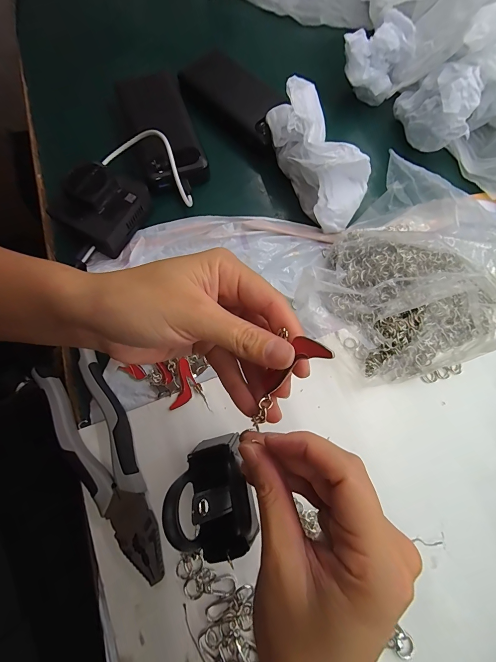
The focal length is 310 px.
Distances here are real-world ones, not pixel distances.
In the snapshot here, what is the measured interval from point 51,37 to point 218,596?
0.99 meters

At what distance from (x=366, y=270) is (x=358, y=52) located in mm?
252

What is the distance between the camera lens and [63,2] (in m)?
0.58

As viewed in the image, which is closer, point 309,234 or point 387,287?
point 387,287

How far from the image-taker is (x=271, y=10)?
1.466 ft

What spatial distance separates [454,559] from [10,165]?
0.96 metres

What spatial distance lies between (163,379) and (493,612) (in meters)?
0.33

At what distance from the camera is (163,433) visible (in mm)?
274

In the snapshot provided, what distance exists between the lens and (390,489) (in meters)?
0.27

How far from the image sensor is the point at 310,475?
15.3cm

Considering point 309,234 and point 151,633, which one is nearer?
point 151,633

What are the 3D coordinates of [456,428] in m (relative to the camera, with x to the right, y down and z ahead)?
(0.194, 0.091, 0.286)

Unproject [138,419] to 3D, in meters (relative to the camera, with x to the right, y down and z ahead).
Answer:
(-0.098, 0.079, 0.276)

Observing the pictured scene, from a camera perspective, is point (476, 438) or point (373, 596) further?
point (476, 438)

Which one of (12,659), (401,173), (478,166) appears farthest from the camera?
(478,166)

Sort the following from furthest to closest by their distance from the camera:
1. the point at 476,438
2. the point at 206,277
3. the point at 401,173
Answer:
the point at 401,173, the point at 476,438, the point at 206,277

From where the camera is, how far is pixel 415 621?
0.787 feet

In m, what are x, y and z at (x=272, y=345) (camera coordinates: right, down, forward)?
(0.012, 0.008, 0.158)

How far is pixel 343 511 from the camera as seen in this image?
0.13 meters

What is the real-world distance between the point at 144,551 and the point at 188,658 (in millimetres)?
82

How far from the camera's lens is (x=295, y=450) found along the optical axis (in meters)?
0.15

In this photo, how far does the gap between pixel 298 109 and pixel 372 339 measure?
0.24 meters

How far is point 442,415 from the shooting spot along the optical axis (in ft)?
0.94
